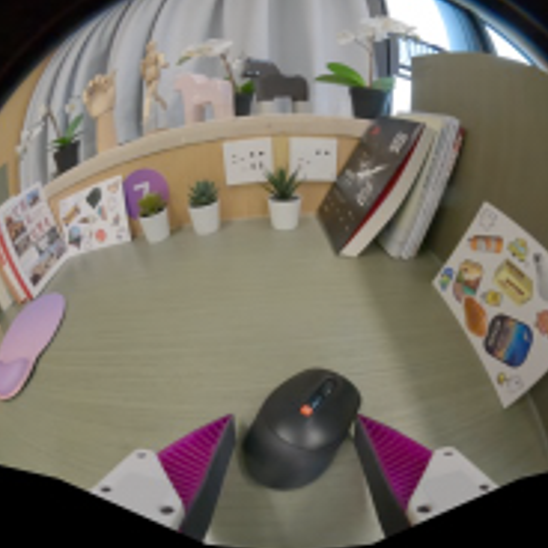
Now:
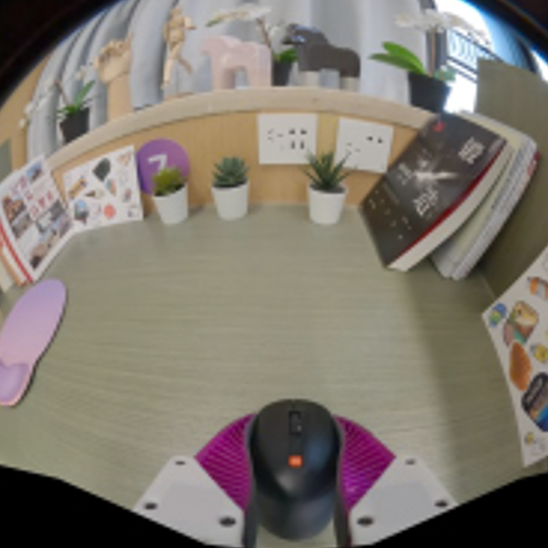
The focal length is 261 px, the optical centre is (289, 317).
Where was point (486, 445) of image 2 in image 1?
[453, 386]
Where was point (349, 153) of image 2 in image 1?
[301, 166]
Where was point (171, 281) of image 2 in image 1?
[157, 283]
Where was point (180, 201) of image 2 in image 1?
[162, 221]
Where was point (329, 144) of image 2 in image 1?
[283, 161]
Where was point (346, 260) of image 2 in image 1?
[304, 254]
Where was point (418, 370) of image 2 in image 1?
[370, 327]
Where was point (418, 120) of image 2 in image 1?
[359, 129]
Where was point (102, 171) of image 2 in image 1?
[94, 199]
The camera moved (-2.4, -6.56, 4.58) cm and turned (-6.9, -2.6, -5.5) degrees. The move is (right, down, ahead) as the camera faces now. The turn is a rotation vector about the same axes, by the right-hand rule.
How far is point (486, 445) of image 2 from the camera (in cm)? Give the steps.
Same point in image 1: (453, 386)
Lens distortion: too large to triangulate
Depth ~ 17.2 cm
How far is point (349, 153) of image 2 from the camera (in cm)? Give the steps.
Same point in image 1: (301, 166)
Lens distortion: too large to triangulate
Depth ~ 34.2 cm
